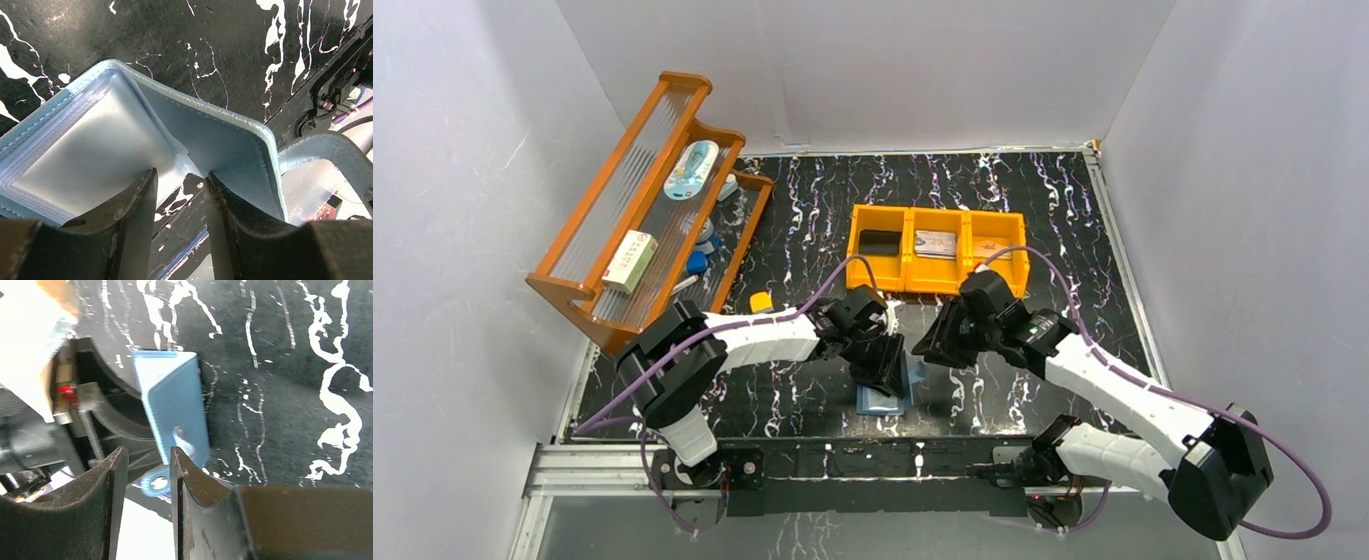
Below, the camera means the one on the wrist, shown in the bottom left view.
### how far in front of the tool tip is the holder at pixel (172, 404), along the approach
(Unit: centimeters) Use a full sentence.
The approach-axis offset between the TCP and the holder at pixel (172, 404) is 5.2 cm.

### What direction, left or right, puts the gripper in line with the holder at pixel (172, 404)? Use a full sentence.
To line up with the holder at pixel (172, 404), the gripper must shift right.

